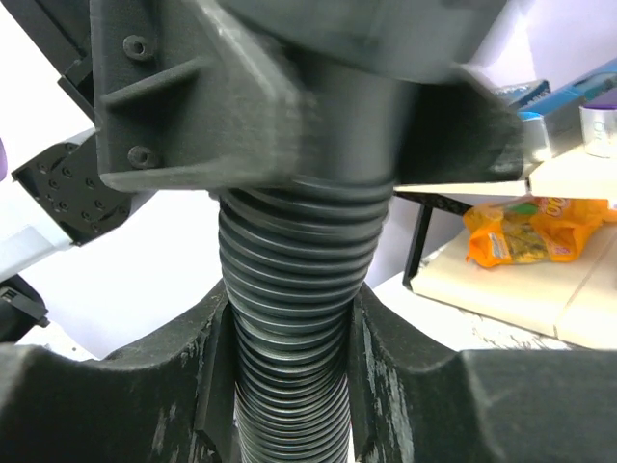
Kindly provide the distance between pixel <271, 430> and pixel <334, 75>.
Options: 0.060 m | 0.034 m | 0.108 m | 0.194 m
0.108 m
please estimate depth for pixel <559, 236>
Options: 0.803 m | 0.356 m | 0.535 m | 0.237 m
0.535 m
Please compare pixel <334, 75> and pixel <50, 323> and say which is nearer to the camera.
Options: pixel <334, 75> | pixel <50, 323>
pixel <334, 75>
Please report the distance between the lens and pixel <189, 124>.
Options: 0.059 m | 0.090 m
0.090 m
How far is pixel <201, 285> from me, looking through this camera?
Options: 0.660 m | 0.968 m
0.660 m
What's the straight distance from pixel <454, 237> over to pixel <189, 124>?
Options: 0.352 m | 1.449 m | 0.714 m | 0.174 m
0.714 m
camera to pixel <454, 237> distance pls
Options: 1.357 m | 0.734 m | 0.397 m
0.734 m
